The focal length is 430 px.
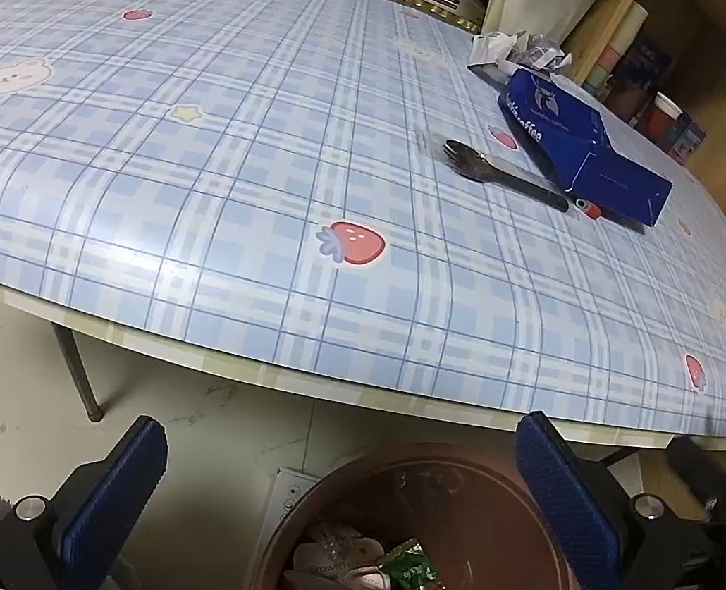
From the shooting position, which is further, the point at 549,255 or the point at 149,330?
the point at 549,255

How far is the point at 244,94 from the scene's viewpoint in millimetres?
234

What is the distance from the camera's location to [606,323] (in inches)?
8.74

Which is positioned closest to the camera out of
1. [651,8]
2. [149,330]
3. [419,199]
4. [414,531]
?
[149,330]

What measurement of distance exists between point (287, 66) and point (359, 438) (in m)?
0.555

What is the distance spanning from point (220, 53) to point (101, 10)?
149 millimetres

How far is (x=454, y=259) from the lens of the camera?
20.2 cm

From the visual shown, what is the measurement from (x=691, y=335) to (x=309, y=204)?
300 millimetres

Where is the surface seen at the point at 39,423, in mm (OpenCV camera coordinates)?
(-465, 190, 478)

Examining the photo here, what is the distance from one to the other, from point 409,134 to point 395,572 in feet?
1.457

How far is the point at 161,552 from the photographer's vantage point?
45.6cm

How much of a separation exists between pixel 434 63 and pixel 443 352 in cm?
32.9

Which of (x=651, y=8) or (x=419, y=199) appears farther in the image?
(x=651, y=8)

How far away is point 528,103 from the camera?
1.107ft

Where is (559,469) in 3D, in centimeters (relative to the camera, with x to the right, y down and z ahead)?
(4.5, 3.9, 8.5)

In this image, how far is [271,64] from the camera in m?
0.270

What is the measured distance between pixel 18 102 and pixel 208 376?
528 mm

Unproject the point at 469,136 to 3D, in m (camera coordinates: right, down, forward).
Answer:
(0.080, -0.117, 0.301)

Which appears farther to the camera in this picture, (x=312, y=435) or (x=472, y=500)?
(x=312, y=435)

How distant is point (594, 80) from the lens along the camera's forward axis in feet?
2.074

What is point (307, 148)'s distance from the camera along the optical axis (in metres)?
0.218

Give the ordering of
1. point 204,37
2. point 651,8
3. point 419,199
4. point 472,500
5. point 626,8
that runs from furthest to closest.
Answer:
point 651,8 > point 626,8 > point 472,500 > point 204,37 > point 419,199

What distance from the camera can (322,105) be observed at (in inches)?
9.94
